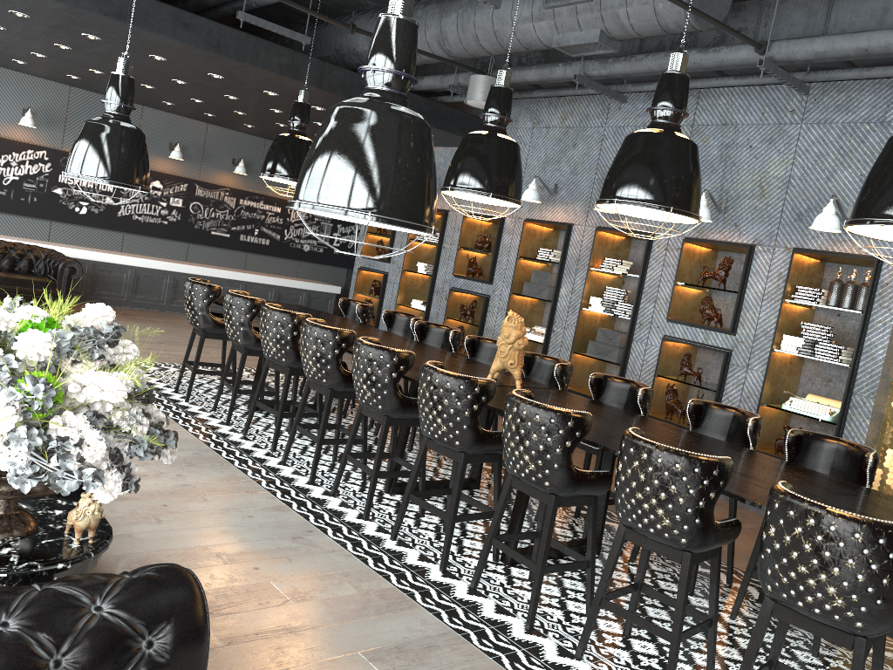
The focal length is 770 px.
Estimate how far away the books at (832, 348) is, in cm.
662.4
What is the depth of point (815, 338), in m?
6.714
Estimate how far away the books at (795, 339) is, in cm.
680.5
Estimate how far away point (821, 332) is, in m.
6.700
